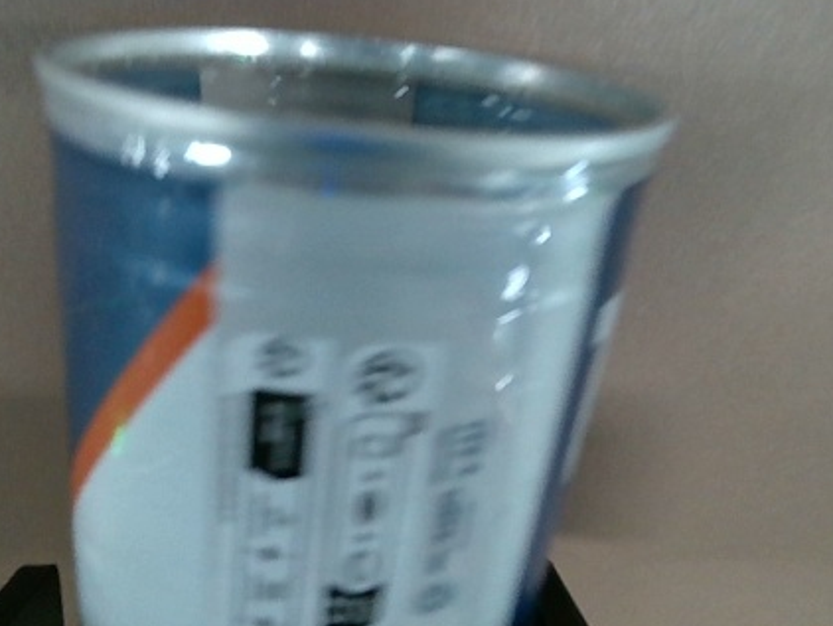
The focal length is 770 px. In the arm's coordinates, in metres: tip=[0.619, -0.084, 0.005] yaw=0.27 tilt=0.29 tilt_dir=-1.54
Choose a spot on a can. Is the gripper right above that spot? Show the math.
Can: pixel (340, 251)
Where the gripper would land: (290, 556)
Error right in the image ≈ 0.015 m
Error up in the image ≈ 0.091 m
Image right, in the arm's axes = (cos(yaw), sin(yaw)) = (cos(0.27), sin(0.27)) = (0.964, 0.267)
Image up, in the arm's axes = (-sin(yaw), cos(yaw)) = (-0.267, 0.964)
Move = error right × image right + error up × image up = 0.015 × (0.964, 0.267) + 0.091 × (-0.267, 0.964) = (-0.010, 0.092) m
New position = tip + move = (0.619, -0.084) + (-0.010, 0.092) = (0.609, 0.008) m
Distance to move = √((-0.010)² + 0.092²) = 0.093 m
Lined up (within 0.02 m)? 0.093 ≥ 0.02, so no
